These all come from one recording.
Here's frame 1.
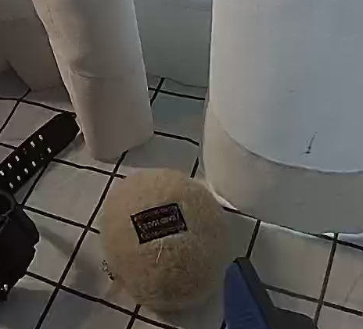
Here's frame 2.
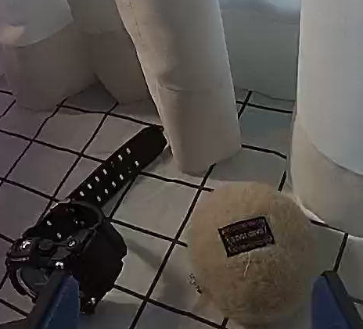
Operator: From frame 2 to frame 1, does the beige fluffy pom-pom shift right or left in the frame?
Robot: left
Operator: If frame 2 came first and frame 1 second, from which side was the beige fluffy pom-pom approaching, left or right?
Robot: right
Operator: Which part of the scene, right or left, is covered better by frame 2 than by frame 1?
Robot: left
